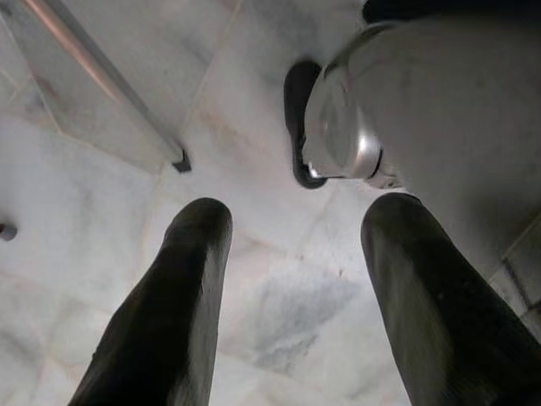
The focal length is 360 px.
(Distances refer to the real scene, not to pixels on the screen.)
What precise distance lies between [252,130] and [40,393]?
67.0cm

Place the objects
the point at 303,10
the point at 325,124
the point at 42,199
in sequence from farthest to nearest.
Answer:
the point at 42,199
the point at 303,10
the point at 325,124

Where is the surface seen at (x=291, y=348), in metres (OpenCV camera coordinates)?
(0.041, 0.273, 0.668)

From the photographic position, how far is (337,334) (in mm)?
658

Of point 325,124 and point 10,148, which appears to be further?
point 10,148

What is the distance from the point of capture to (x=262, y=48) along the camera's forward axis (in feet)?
1.71

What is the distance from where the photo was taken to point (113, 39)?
516 millimetres

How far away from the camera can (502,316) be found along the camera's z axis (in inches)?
2.37

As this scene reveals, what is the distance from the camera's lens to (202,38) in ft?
1.70

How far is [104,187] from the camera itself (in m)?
0.58

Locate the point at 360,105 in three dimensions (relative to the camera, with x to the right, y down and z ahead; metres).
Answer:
(0.053, -0.057, 0.211)

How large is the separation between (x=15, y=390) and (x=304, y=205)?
0.68 metres

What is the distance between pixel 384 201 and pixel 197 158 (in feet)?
1.64

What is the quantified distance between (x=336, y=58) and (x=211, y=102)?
1.061 ft

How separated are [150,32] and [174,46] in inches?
1.52

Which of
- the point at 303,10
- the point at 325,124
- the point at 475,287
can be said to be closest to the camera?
the point at 475,287

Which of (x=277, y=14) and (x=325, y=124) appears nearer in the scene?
(x=325, y=124)

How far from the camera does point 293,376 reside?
2.244ft

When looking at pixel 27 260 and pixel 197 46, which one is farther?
pixel 27 260

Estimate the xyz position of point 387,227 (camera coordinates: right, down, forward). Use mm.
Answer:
(29, 6, 87)

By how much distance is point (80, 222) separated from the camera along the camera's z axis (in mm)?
599

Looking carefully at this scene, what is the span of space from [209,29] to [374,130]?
40.0 centimetres

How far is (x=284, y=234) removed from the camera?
1.982 ft
